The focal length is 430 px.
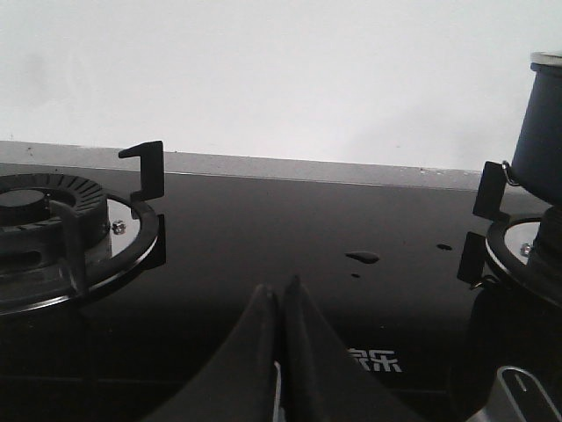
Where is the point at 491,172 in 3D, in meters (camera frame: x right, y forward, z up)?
(0.177, 0.369, 0.018)

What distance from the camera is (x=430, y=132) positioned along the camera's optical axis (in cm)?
55.6

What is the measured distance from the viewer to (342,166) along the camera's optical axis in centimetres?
55.7

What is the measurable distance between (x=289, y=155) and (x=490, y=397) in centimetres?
39.9

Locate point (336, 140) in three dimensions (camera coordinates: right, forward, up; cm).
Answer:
(7.1, 56.0, 6.9)

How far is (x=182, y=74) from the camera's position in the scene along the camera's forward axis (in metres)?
0.526

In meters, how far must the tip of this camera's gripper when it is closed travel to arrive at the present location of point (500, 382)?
0.151

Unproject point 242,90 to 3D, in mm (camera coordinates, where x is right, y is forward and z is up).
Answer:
(-48, 534, 126)

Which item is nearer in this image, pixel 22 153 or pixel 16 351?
pixel 16 351

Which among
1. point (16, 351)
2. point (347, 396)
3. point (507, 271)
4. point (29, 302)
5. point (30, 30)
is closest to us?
point (347, 396)

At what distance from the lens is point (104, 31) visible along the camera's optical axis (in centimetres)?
50.6

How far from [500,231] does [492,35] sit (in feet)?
0.899

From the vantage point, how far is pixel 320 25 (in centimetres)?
50.8

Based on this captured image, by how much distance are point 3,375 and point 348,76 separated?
1.476ft

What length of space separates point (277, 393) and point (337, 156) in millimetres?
471

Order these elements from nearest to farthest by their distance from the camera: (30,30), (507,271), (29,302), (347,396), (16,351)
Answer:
1. (347,396)
2. (16,351)
3. (29,302)
4. (507,271)
5. (30,30)

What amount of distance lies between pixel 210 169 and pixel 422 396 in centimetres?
35.8

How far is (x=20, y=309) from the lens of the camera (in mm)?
249

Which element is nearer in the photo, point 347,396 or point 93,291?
point 347,396

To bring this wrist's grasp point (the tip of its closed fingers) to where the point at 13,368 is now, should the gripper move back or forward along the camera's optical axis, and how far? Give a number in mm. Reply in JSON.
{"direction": "forward", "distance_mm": 96}

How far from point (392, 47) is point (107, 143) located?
374 mm

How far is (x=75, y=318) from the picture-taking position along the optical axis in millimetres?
248

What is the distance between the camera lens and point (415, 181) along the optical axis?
0.520 metres

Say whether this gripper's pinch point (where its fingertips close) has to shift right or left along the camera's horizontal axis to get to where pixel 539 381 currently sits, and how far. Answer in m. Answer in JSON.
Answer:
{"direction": "right", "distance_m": 0.134}

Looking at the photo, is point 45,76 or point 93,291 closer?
point 93,291

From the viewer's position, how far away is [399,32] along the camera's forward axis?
512 millimetres

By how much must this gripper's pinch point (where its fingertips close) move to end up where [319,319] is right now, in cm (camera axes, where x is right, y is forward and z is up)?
(0.8, -2.3, 0.6)
